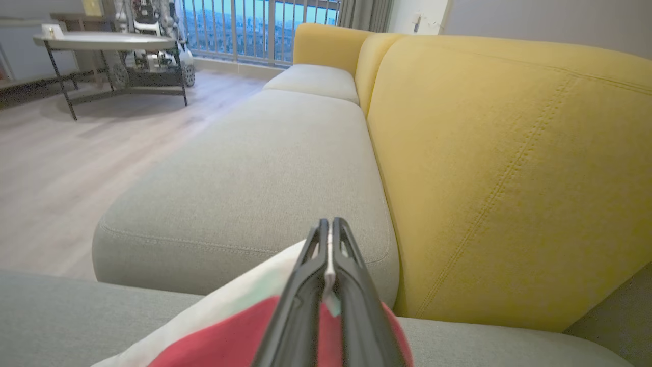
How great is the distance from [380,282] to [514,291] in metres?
0.18

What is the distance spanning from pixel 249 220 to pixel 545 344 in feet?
1.54

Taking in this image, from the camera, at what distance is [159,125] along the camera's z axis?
1481 mm

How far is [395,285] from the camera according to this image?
426mm

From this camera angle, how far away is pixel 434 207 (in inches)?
14.78

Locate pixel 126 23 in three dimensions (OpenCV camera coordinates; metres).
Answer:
(-1.481, -1.172, 1.785)

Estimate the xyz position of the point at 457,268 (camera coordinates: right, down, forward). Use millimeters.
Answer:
(168, 111, 324)

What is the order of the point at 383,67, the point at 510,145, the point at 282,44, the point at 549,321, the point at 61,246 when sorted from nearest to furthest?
the point at 510,145 < the point at 549,321 < the point at 61,246 < the point at 383,67 < the point at 282,44

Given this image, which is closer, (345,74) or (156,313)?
(156,313)

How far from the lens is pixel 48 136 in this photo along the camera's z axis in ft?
4.03

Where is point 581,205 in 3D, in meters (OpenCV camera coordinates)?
(0.247, 0.023, 0.237)

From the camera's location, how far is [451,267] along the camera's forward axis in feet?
1.09

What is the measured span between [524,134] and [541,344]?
0.28 meters

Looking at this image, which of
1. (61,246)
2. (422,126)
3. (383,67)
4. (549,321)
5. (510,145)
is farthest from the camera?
(383,67)

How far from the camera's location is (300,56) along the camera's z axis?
2.01 m

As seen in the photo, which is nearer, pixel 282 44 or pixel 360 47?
pixel 360 47

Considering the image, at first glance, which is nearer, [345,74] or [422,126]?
[422,126]

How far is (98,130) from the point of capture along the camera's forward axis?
1342 millimetres

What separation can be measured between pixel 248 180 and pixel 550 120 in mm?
501

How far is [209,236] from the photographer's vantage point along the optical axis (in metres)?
0.44

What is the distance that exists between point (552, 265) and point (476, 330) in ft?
0.42

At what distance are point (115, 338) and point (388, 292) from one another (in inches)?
14.31

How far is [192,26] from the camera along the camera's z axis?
2677mm
